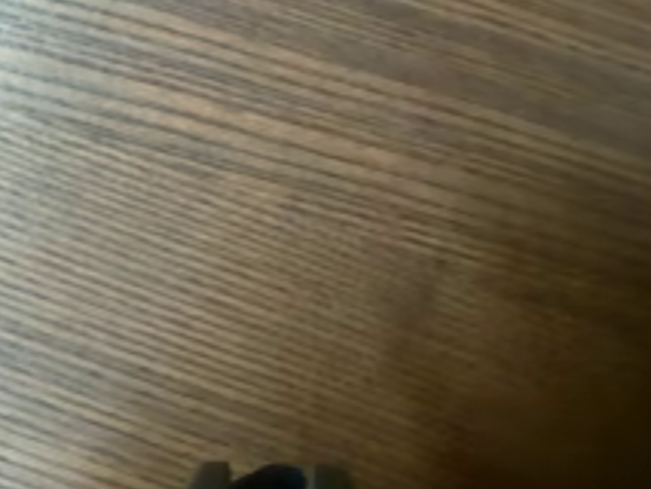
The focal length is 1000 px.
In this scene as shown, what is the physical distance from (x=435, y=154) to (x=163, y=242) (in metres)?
0.057

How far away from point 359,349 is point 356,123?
0.046 metres

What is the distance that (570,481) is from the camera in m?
0.213

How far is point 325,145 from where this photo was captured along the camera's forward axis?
197 millimetres

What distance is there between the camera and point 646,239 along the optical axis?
206mm

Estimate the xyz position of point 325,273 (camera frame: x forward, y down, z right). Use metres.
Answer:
(0.201, 0.006, 0.000)

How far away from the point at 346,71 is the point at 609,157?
0.056 metres

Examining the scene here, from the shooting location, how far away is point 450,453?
210 millimetres

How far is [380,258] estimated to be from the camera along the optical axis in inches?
7.94

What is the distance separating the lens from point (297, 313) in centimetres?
20.2

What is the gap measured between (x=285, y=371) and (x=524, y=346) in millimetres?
49

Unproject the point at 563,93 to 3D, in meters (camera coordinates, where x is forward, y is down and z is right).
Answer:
(0.200, -0.031, 0.048)

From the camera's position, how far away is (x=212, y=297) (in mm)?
200

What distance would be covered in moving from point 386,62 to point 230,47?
0.031 metres

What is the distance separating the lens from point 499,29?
0.643 feet

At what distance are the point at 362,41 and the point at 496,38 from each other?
2.7cm

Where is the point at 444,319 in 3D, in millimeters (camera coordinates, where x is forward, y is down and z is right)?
(205, 15, 24)

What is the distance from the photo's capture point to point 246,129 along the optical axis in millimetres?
195
